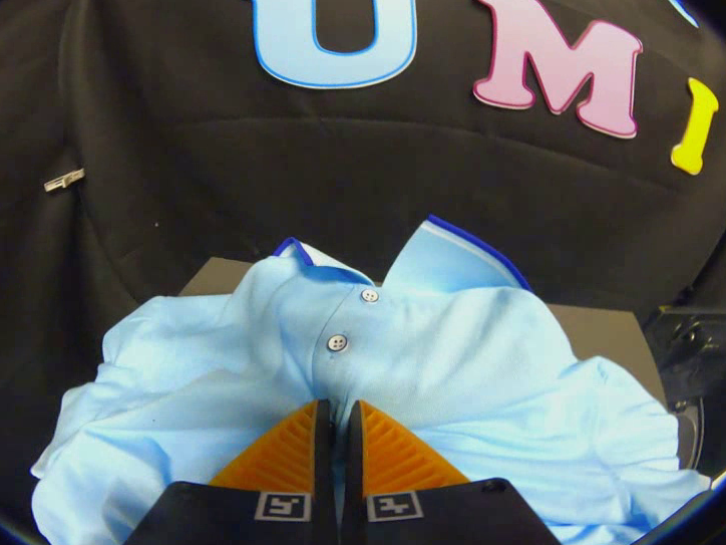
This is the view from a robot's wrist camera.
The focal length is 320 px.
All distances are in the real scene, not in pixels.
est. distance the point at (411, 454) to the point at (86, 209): 965 millimetres.
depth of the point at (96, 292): 712 millimetres.
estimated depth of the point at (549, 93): 448 millimetres.
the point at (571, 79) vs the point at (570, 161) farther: The point at (570, 161).
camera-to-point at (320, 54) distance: 451 millimetres.
